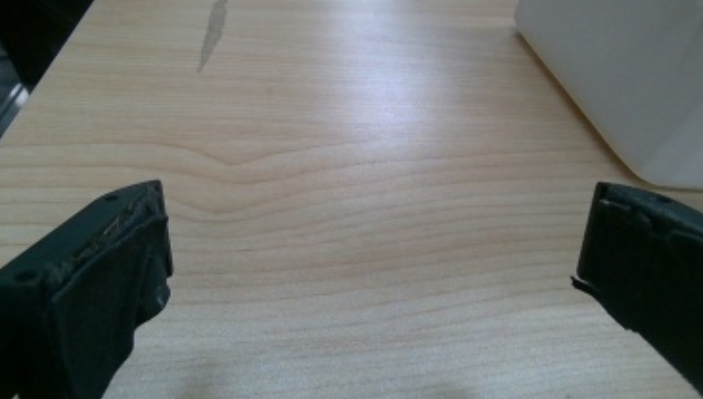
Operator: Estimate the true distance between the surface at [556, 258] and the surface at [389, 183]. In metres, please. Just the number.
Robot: 0.066
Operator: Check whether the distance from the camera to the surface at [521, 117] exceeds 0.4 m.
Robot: nope
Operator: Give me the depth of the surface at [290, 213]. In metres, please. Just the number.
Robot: 0.151
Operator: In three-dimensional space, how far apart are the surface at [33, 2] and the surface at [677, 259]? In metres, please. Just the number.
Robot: 1.270
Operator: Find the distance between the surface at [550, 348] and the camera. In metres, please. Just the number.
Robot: 0.130
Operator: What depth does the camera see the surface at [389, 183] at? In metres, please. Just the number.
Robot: 0.168
